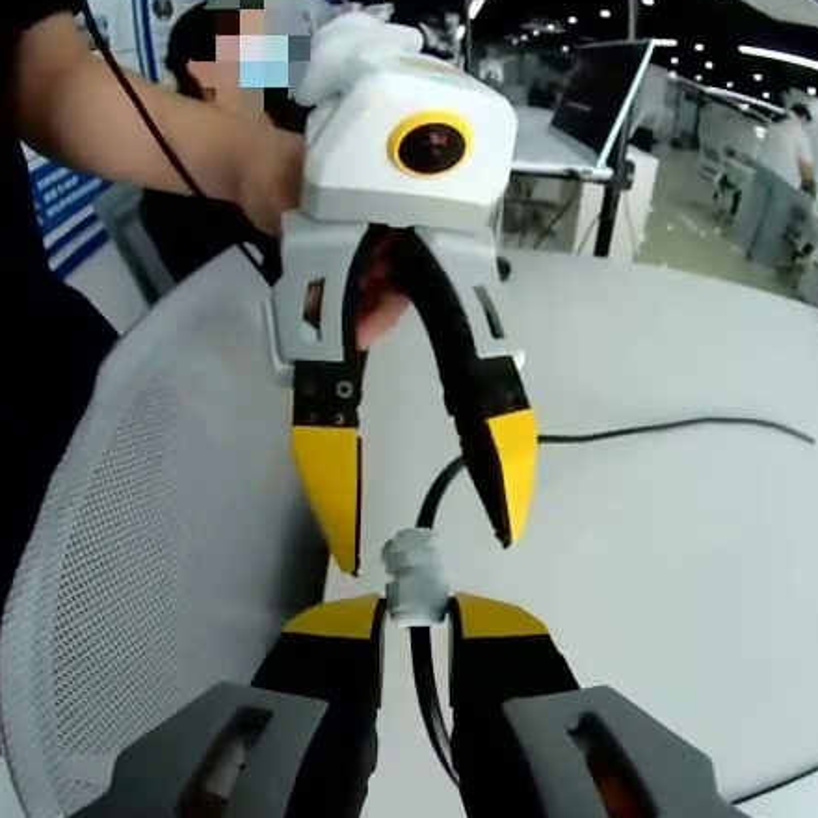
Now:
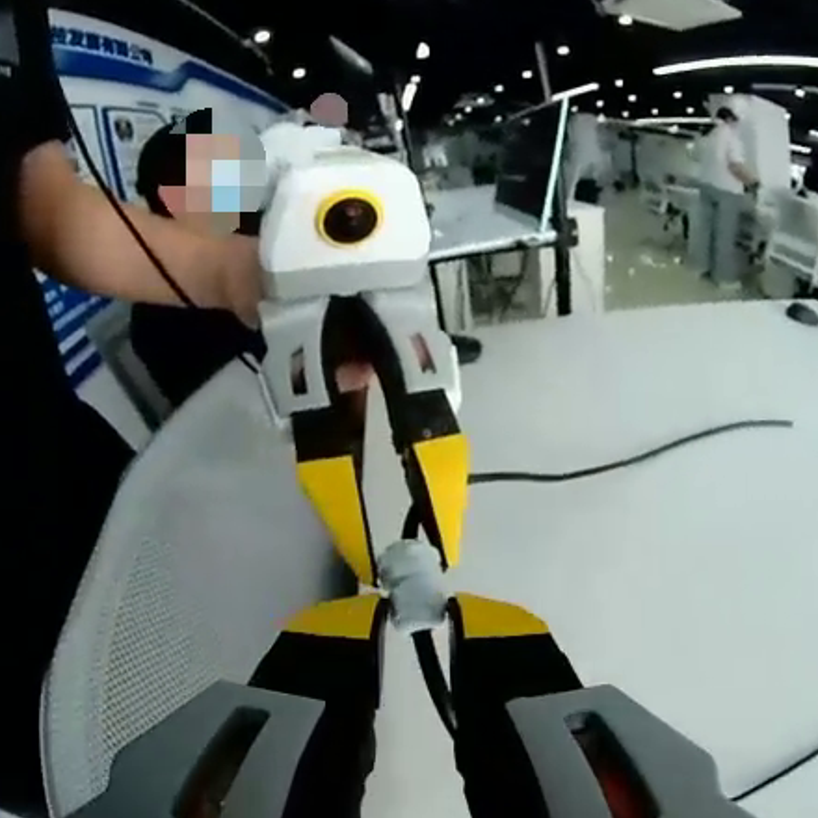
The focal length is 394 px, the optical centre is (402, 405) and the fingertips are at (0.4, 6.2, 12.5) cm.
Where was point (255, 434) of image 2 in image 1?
[249, 334]
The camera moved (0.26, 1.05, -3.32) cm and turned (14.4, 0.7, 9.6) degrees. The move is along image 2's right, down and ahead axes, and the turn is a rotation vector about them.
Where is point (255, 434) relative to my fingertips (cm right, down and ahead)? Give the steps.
Match in image 1: (249, 334)
Lens distortion: too large to triangulate
Estimated depth ~ 33.9 cm
Right of the camera ~ -13.4 cm
Down from the camera ~ 2.6 cm
Offset = (right, down, depth) - fingertips = (-13.4, 2.6, 33.9) - (0.4, 6.2, 12.5) = (-13.8, -3.6, 21.4) cm
Between the fingers? no
